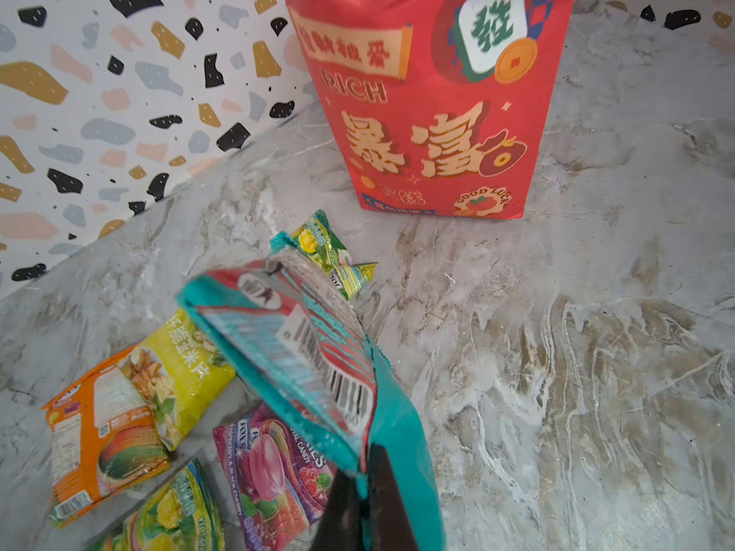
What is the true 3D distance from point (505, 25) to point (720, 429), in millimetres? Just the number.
352
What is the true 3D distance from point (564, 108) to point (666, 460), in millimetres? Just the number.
412
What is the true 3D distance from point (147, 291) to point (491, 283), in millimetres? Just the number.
475
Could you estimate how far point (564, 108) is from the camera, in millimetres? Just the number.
444
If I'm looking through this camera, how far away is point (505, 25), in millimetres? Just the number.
202
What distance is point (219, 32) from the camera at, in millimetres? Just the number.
462
